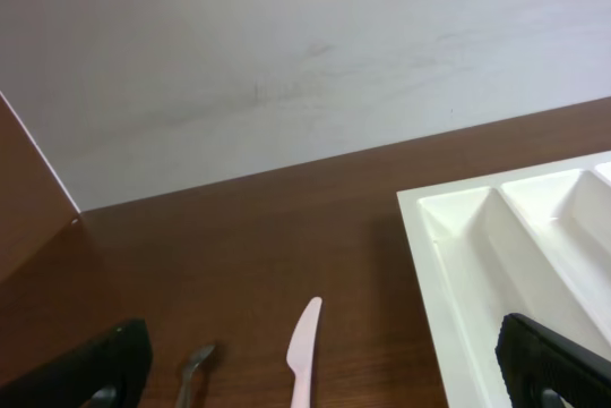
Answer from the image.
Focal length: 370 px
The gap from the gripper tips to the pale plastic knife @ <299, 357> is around 0.214 metres.
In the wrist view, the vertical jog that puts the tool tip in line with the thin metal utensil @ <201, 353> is 0.178 metres down.
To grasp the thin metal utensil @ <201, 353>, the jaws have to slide left.
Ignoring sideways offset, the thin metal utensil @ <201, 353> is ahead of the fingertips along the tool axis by 0.153 metres.
